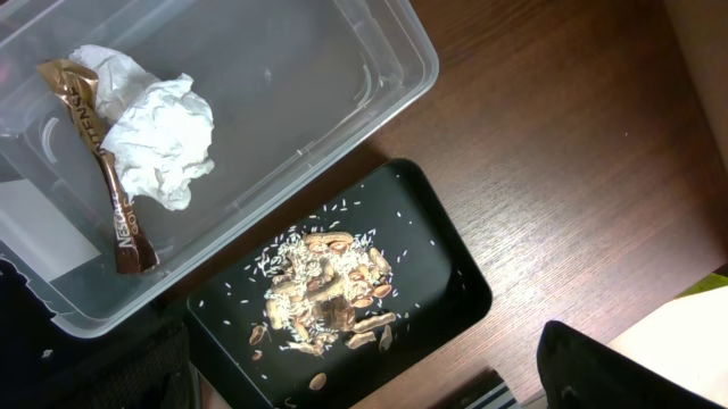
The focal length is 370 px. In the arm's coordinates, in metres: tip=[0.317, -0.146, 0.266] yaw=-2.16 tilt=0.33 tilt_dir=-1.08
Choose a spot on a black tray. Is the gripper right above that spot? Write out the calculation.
Black tray: at (438, 282)
Spot straight below the gripper: (318, 199)
Offset right in the picture ≈ 0.128 m
Offset up in the picture ≈ -0.092 m
Picture right, in the arm's axes = (cos(yaw), sin(yaw)) = (cos(-2.16), sin(-2.16)) = (-0.556, -0.831)
Picture up, in the arm's axes = (-sin(yaw), cos(yaw)) = (0.831, -0.556)
Move = offset right * picture right + offset up * picture up = 0.128 * (-0.556, -0.831) + (-0.092) * (0.831, -0.556) = (-0.148, -0.055) m
New position = tip + move = (0.317, -0.146) + (-0.148, -0.055) = (0.169, -0.201) m
Distance to move = sqrt((-0.148)^2 + (-0.055)^2) = 0.158 m
Lined up (within 0.02 m)? 0.158 >= 0.02, so no
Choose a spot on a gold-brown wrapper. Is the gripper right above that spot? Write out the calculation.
Gold-brown wrapper: at (72, 80)
Spot straight below the gripper: (318, 199)
Offset right in the picture ≈ -0.182 m
Offset up in the picture ≈ 0.097 m
Picture right, in the arm's axes = (cos(yaw), sin(yaw)) = (cos(-2.16), sin(-2.16)) = (-0.556, -0.831)
Picture up, in the arm's axes = (-sin(yaw), cos(yaw)) = (0.831, -0.556)
Move = offset right * picture right + offset up * picture up = -0.182 * (-0.556, -0.831) + 0.097 * (0.831, -0.556) = (0.182, 0.097) m
New position = tip + move = (0.317, -0.146) + (0.182, 0.097) = (0.499, -0.049) m
Distance to move = sqrt(0.182^2 + 0.097^2) = 0.206 m
Lined up (within 0.02 m)? 0.206 >= 0.02, so no
